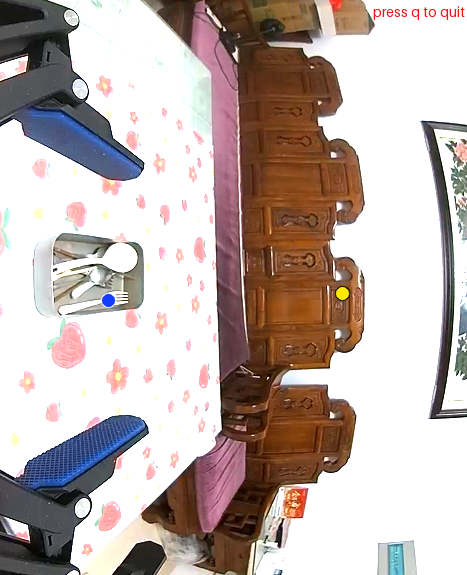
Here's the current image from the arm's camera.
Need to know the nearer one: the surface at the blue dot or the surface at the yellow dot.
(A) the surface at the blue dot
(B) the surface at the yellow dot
(A) the surface at the blue dot
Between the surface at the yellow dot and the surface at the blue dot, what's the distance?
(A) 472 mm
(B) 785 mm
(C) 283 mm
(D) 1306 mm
(D) 1306 mm
